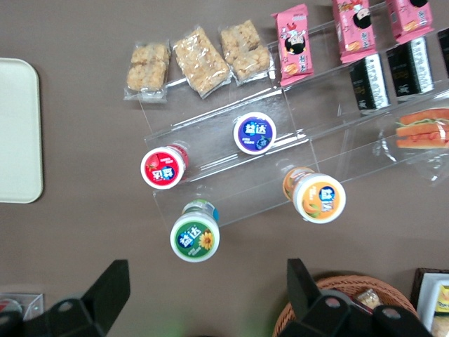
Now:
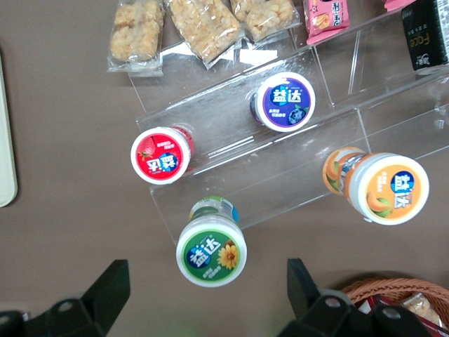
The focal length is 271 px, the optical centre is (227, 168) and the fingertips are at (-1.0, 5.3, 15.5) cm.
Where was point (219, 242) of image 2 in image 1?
[200, 230]
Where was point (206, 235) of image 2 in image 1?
[191, 224]
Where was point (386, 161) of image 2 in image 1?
[316, 179]
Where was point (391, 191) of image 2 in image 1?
[319, 199]
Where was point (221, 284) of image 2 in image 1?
[200, 260]
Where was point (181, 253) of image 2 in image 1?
[173, 236]
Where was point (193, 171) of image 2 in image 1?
[186, 180]
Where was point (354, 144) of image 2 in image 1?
[307, 165]
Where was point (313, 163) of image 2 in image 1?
[275, 178]
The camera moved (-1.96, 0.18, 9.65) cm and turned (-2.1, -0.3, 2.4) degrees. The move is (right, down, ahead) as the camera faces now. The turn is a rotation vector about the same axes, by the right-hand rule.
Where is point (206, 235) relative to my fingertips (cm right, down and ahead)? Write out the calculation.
In image 1: (191, 224)
Lens distortion: small
Without the rotation = (191, 224) rotated by (2.1, 0.3, -2.4) degrees = (195, 215)
Disparity in y = 215 - 235 = -20 px
Pixels from centre = 215 - 168 = 47 px
Depth = (focal length × move down - pixels from centre × move ahead) / disparity = (271 × 0.18 - 47 × 9.65) / (-20) = (48.78 - 453.55) / (-20) = -404.77 / (-20) = 20.2 cm
Right of the camera = (x - centre x) × depth / focal length = (206 - 227) × 20.2 / 271 = -1.6 cm
Down from the camera = (y - centre y) × depth / focal length = (235 - 168) × 20.2 / 271 = 5.0 cm
From the fingertips = (right, down, depth) - fingertips = (-1.6, 5.0, 20.2) - (-1.0, 5.3, 15.5) = (-0.6, -0.3, 4.7) cm
If I closed now, would that point be between the fingertips? no
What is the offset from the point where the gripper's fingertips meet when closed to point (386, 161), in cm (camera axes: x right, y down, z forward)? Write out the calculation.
In image 1: (316, 179)
Lens distortion: small
Without the rotation = (316, 179) rotated by (2.1, 0.3, -2.4) degrees = (318, 165)
Disparity in x = 318 - 386 = -68 px
Pixels from centre = 318 - 227 = 91 px
Depth = (focal length × move right - pixels from centre × move ahead) / disparity = (271 × (-1.96) - 91 × 9.65) / (-68) = (-531.16 - 878.15) / (-68) = -1409.31 / (-68) = 20.7 cm
Right of the camera ≈ 12.3 cm
Down from the camera ≈ -0.6 cm
From the fingertips = (right, down, depth) - fingertips = (12.3, -0.6, 20.7) - (-1.0, 5.3, 15.5) = (13.3, -5.9, 5.2) cm
If I closed now, would that point be between the fingertips? no
